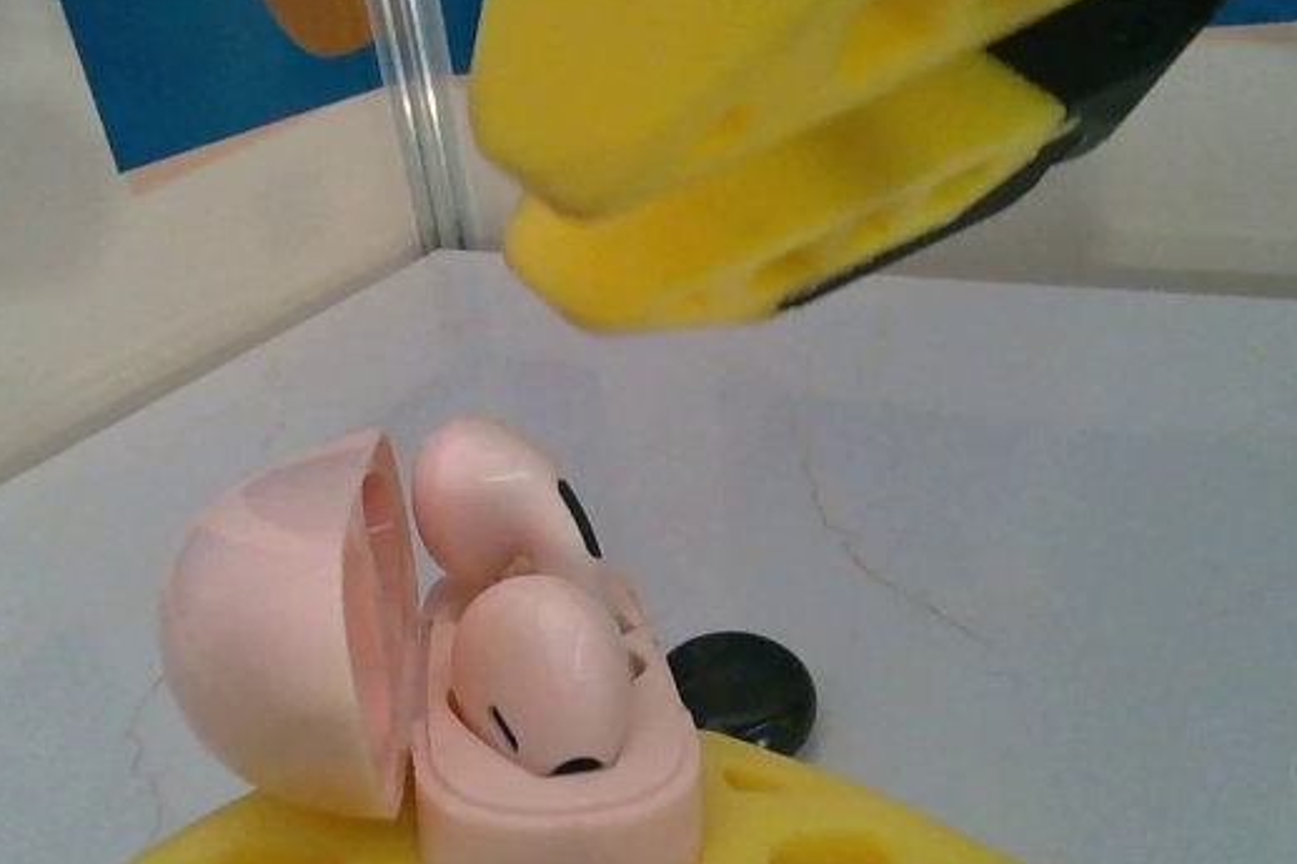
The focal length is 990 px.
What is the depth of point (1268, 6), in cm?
49.9
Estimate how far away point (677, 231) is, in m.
0.102
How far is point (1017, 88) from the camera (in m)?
0.104
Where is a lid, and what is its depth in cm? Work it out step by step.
Position in the image: (291, 587)
Edges: (289, 464), (289, 800)
Size in pixels = 800 - 464 = 336 px
Physical size ≈ 2.5 cm
Depth = focal length * physical size / size in pixels = 990 * 2.5 / 336 = 7.4 cm
